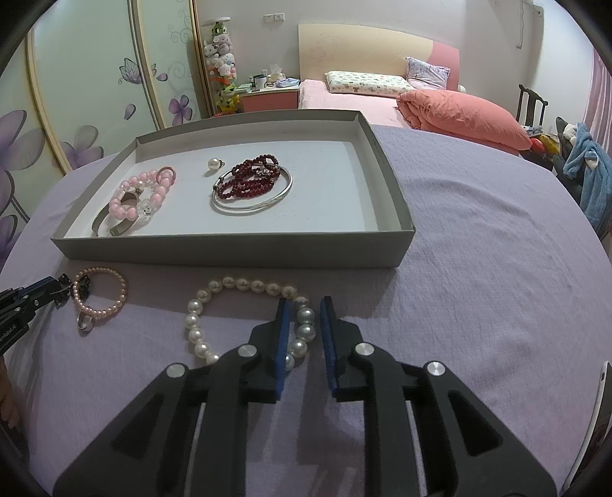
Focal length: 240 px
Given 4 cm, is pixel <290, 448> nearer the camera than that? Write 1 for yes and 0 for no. 0
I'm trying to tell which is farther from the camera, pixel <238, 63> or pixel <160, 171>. pixel <238, 63>
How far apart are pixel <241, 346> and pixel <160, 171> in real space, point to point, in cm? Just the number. 22.2
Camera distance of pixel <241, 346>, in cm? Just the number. 7.7
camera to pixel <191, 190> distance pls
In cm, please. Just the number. 20.6
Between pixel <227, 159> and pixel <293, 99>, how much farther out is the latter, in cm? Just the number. 130.7
